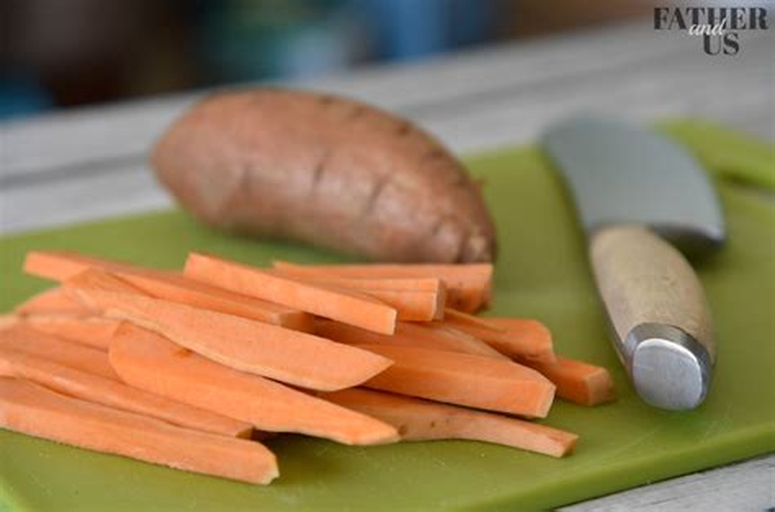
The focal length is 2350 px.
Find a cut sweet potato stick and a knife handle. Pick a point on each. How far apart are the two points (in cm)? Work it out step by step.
Cut sweet potato stick: at (244, 342), depth: about 81.4 cm
Knife handle: at (654, 314), depth: about 83.0 cm
Offset across the image: about 14.4 cm
Depth offset = 83.0 - 81.4 = 1.6 cm
Straight-line distance = sqrt(offset across the image^2 + depth offset^2) = sqrt(14.4^2 + 1.6^2) = 14.5 cm
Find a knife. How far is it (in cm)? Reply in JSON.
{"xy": [645, 249], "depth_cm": 91.0}
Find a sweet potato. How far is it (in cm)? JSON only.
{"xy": [322, 177], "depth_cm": 98.1}
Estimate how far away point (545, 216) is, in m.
1.038
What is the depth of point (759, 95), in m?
1.287
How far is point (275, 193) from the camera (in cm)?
99.4
